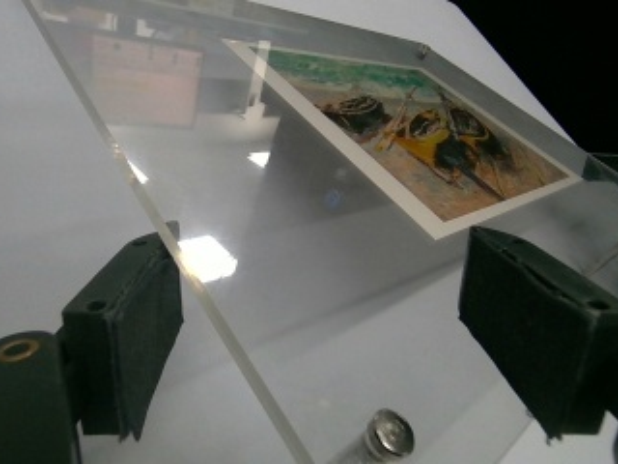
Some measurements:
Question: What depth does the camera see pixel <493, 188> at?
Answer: 7.3 inches.

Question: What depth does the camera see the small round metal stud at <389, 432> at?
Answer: 2.7 inches.

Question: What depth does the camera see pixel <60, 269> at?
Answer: 4.8 inches.

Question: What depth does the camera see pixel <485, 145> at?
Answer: 9.0 inches.

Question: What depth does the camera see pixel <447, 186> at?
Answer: 6.6 inches.

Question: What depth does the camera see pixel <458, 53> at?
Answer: 18.0 inches.

